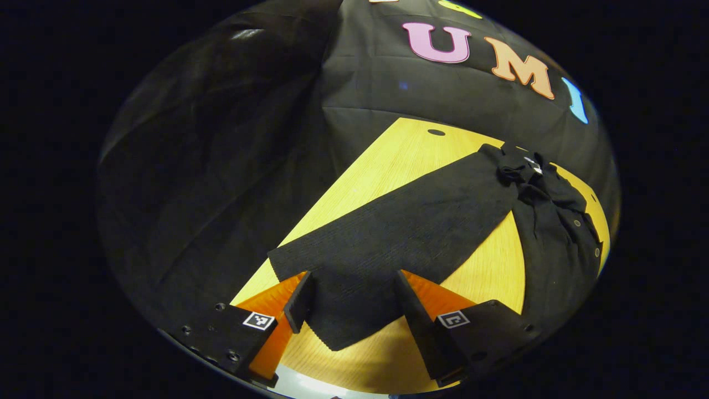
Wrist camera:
**Which of the spot at pixel [457, 250] and the table seen at [399, 155] is the camera farther from?
(A) the table seen at [399, 155]
(B) the spot at pixel [457, 250]**
(A)

**Which of the spot at pixel [301, 268] and the spot at pixel [422, 137] is the camera farther from?
(A) the spot at pixel [422, 137]
(B) the spot at pixel [301, 268]**
(A)

**Which of the spot at pixel [346, 76] and the spot at pixel [394, 275] is the camera farther from?
(A) the spot at pixel [346, 76]
(B) the spot at pixel [394, 275]**
(A)

**Which of the spot at pixel [211, 159] and the spot at pixel [300, 250] is the camera farther from?
(A) the spot at pixel [211, 159]
(B) the spot at pixel [300, 250]**
(A)

**Estimate the real-world distance between the table seen at [399, 155] and the spot at pixel [211, 159].
(A) 43.4 cm
(B) 23.9 cm**
(A)

**Compute the norm of the vector from the spot at pixel [300, 250] to the spot at pixel [422, 137].
(A) 62.7 cm
(B) 105.0 cm
(C) 37.4 cm**
(C)

**Estimate the distance that separates the spot at pixel [301, 268] and the spot at pixel [394, 275].
(A) 28.3 cm
(B) 11.7 cm
(C) 18.2 cm
(D) 7.5 cm**
(D)

